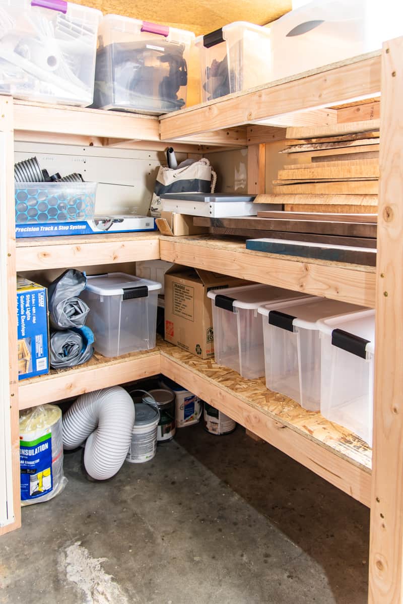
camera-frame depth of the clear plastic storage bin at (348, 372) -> Around 183 centimetres
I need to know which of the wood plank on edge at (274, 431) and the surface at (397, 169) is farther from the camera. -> The wood plank on edge at (274, 431)
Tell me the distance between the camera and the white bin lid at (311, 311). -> Around 201 centimetres
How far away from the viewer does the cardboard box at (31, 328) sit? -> Around 219 centimetres
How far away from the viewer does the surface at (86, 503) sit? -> Around 226 centimetres
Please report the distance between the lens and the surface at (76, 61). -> Around 216 centimetres
